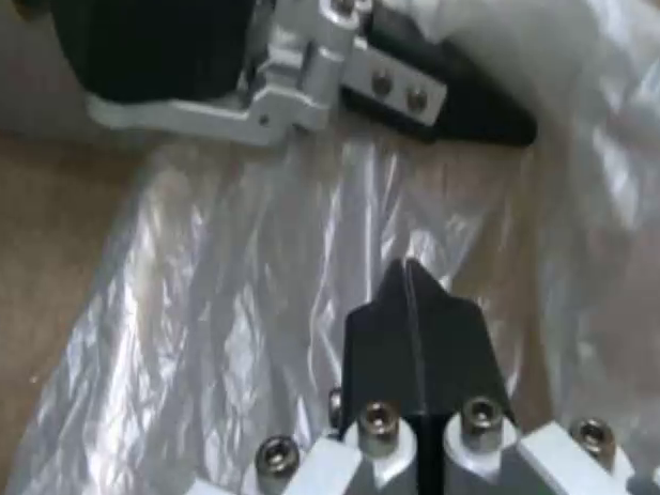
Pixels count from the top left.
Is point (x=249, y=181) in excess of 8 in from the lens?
No
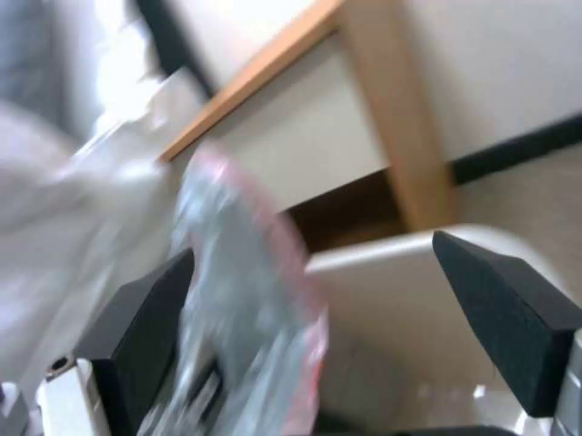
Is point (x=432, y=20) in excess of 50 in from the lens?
No
